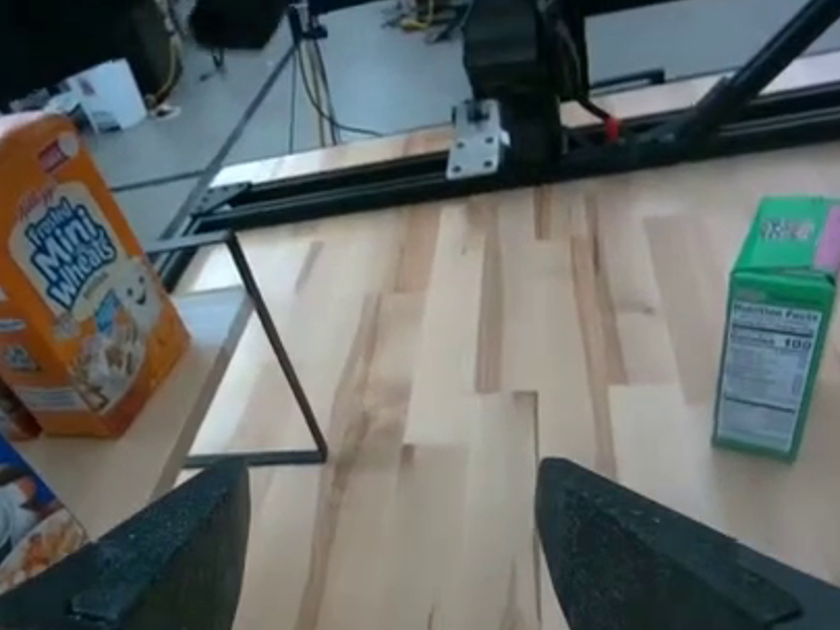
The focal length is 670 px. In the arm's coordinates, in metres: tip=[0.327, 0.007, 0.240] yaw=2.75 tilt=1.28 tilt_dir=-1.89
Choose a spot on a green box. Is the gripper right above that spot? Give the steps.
Green box: at (787, 276)
Spot straight below the gripper: below the image
Offset right in the image ≈ 0.170 m
Offset up in the image ≈ 0.187 m
Image right, in the arm's axes = (cos(yaw), sin(yaw)) = (cos(2.75), sin(2.75)) = (-0.924, 0.382)
Image up, in the arm's axes = (-sin(yaw), cos(yaw)) = (-0.382, -0.924)
Move = offset right × image right + offset up × image up = 0.170 × (-0.924, 0.382) + 0.187 × (-0.382, -0.924) = (-0.229, -0.108) m
New position = tip + move = (0.327, 0.007) + (-0.229, -0.108) = (0.098, -0.101) m
Distance to move = √((-0.229)² + (-0.108)²) = 0.253 m
Lined up (within 0.02 m)? 0.253 ≥ 0.02, so no
